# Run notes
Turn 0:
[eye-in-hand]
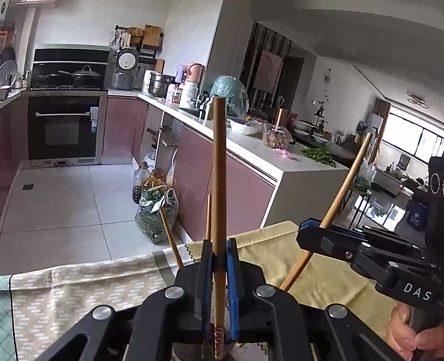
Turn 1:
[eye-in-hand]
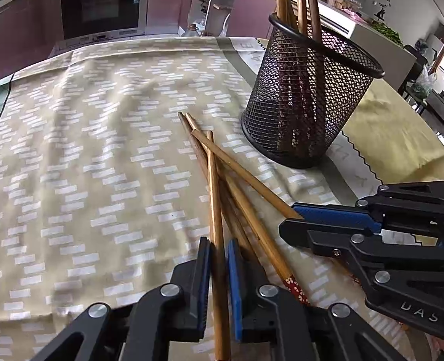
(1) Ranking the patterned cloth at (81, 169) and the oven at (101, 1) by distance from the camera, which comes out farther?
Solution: the oven
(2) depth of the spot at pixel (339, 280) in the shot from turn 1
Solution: 13cm
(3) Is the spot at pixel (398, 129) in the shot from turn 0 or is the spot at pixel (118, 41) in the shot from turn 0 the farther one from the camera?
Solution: the spot at pixel (398, 129) in the shot from turn 0
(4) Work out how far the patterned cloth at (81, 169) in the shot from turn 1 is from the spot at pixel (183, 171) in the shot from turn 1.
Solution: 7cm
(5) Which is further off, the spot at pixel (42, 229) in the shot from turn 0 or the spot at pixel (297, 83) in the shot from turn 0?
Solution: the spot at pixel (297, 83) in the shot from turn 0
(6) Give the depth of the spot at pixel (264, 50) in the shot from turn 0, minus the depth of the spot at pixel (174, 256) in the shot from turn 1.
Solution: 329cm
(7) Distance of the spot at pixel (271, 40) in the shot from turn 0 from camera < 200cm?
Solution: no
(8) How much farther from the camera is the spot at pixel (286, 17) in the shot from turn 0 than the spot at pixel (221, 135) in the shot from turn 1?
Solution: 249cm
